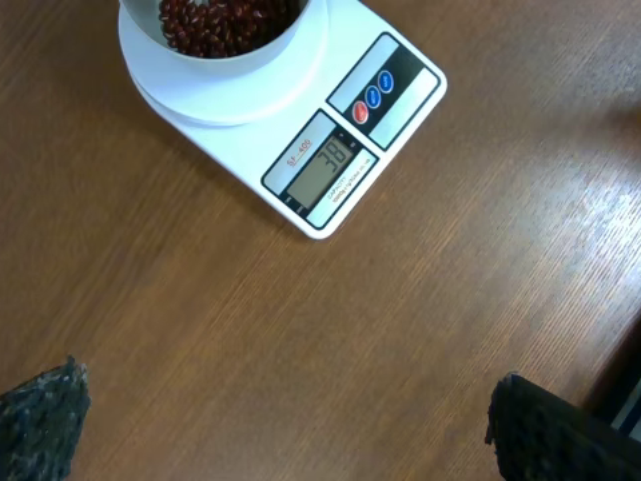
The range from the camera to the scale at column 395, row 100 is 309 millimeters.
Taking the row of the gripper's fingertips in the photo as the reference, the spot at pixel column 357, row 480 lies below it.
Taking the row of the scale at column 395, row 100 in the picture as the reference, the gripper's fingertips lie below it.
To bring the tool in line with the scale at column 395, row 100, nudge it right.
